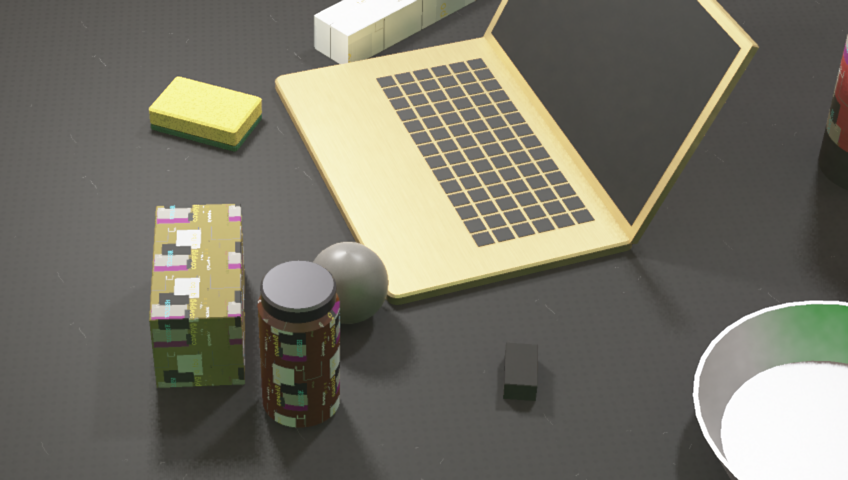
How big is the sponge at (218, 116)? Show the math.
Real span ≈ 9.5 cm
Opposite edges: (156, 101), (255, 126)
Span in pixels = √((255 − 156)² + (126 − 101)²) = 102 px
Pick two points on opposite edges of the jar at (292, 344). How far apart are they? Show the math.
Real span ≈ 5.8 cm
Opposite edges: (260, 344), (339, 344)
Span in pixels = 339 − 260 = 79 px
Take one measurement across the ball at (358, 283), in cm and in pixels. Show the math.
Real span ≈ 6.4 cm
Opposite edges: (340, 243), (372, 315)
Span in pixels = √((372 − 340)² + (315 − 243)²) = 79 px
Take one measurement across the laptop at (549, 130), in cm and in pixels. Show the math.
Real span ≈ 37.9 cm
Opposite edges: (336, 203), (749, 62)
Span in pixels = √((749 − 336)² + (203 − 62)²) = 436 px
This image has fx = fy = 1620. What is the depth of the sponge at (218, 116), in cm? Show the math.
Depth = focal length × real span ÷ span in pixels = 1620 × 9.5 ÷ 102 = 150.9 cm
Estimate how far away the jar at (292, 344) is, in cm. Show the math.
Depth = focal length × real span ÷ span in pixels = 1620 × 5.8 ÷ 79 = 118.9 cm
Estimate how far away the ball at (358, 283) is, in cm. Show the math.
Depth = focal length × real span ÷ span in pixels = 1620 × 6.4 ÷ 79 = 131.2 cm
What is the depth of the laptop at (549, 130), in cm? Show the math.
Depth = focal length × real span ÷ span in pixels = 1620 × 37.9 ÷ 436 = 140.8 cm
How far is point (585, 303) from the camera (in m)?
1.365
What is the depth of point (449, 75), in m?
1.589
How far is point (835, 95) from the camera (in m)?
1.466
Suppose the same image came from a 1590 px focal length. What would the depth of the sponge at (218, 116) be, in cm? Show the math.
Depth = focal length × real span ÷ span in pixels = 1590 × 9.5 ÷ 102 = 148.1 cm
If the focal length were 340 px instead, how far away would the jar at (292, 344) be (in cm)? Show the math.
Depth = focal length × real span ÷ span in pixels = 340 × 5.8 ÷ 79 = 25.0 cm
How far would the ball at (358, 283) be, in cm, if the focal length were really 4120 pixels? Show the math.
Depth = focal length × real span ÷ span in pixels = 4120 × 6.4 ÷ 79 = 333.8 cm
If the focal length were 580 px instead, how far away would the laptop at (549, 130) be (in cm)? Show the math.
Depth = focal length × real span ÷ span in pixels = 580 × 37.9 ÷ 436 = 50.4 cm
